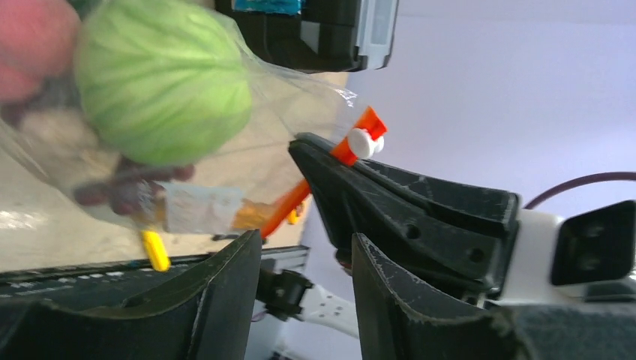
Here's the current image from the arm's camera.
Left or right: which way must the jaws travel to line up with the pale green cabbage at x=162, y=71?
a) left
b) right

a

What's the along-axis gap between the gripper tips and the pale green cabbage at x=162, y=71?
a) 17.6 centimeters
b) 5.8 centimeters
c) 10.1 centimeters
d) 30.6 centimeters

b

